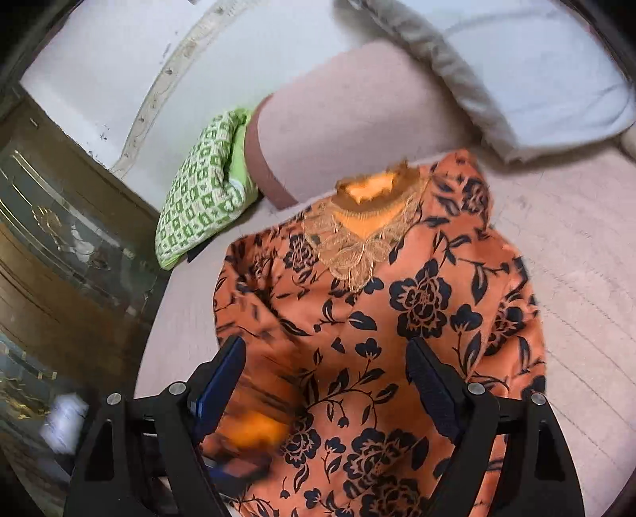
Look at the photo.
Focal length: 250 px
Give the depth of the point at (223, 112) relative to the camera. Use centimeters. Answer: 67.0
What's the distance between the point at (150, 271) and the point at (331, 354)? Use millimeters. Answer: 1165
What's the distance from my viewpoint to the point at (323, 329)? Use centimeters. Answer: 29.1
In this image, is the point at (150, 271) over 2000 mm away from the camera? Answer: no
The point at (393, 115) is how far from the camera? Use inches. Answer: 13.8
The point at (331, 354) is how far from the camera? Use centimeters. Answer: 26.7
